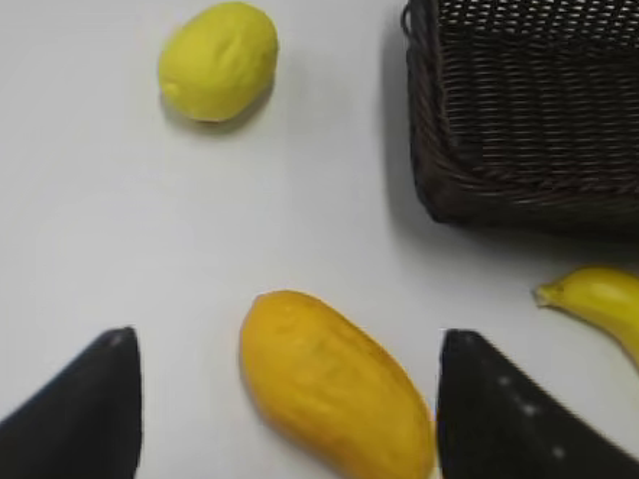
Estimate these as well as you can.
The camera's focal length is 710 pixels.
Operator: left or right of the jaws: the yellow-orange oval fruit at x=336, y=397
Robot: Right
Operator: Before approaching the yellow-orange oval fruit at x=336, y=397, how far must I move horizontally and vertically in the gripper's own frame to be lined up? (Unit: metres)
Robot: Right: 0.024 metres, down: 0.138 metres
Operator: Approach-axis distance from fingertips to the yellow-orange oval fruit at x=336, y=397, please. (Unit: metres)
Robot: 0.182 metres
